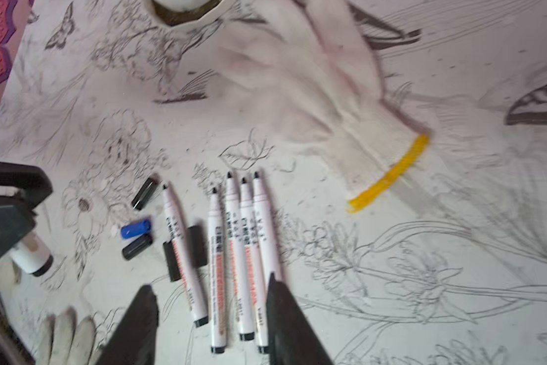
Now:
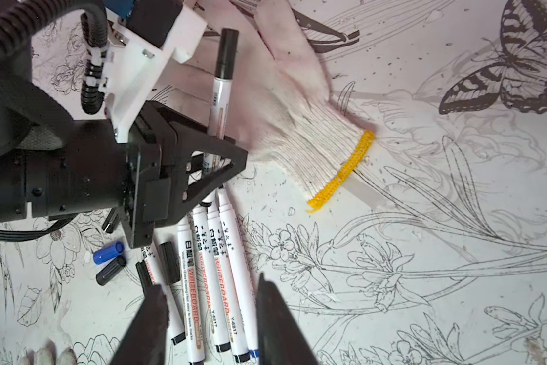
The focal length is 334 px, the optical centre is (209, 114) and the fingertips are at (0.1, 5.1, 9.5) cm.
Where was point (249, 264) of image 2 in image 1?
[280, 257]
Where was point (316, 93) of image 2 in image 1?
[368, 91]
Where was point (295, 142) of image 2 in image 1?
[341, 139]
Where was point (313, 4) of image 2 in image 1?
out of view
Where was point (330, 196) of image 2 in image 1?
[374, 198]
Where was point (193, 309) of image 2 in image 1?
[219, 295]
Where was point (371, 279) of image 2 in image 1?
[411, 288]
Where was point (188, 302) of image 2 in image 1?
[213, 287]
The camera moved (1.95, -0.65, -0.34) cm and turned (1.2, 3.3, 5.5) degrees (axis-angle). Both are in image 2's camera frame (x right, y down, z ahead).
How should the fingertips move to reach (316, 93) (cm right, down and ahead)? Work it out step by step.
Same point in image 1: (368, 91)
Lens distortion: small
With the camera's turn undone = (368, 91) rotated by (-1.2, -3.3, -5.5) degrees = (342, 85)
Shift in x = 342 - 316 = 26 px
Pixels from centre = 342 - 209 = 133 px
Depth = (focal length * move right - pixels from centre * move ahead) / shift = (334 * 1.95 - 133 * (-0.34)) / 26 = (651.3 - (-45.22)) / 26 = 696.52 / 26 = 26.8 cm
Right of the camera = (x - centre x) * depth / focal length = (316 - 209) * 26.8 / 334 = 8.6 cm
Down from the camera = (y - centre y) * depth / focal length = (93 - 114) * 26.8 / 334 = -1.7 cm
From the fingertips = (right, down, depth) - fingertips = (8.6, -1.7, 26.8) - (0.1, 5.1, 9.5) = (8.5, -6.8, 17.3) cm
Would closing now pinch that exact spot? no
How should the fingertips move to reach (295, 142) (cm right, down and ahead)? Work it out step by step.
Same point in image 1: (341, 139)
Lens distortion: small
With the camera's turn undone = (341, 139) rotated by (-1.2, -3.3, -5.5) degrees = (321, 134)
Shift in x = 321 - 295 = 26 px
Pixels from centre = 321 - 209 = 112 px
Depth = (focal length * move right - pixels from centre * move ahead) / shift = (334 * 1.95 - 112 * (-0.34)) / 26 = (651.3 - (-38.08)) / 26 = 689.38 / 26 = 26.5 cm
Right of the camera = (x - centre x) * depth / focal length = (295 - 209) * 26.5 / 334 = 6.8 cm
Down from the camera = (y - centre y) * depth / focal length = (142 - 114) * 26.5 / 334 = 2.2 cm
From the fingertips = (right, down, depth) - fingertips = (6.8, 2.2, 26.5) - (0.1, 5.1, 9.5) = (6.7, -2.9, 17.0) cm
Would closing now pinch that exact spot? no
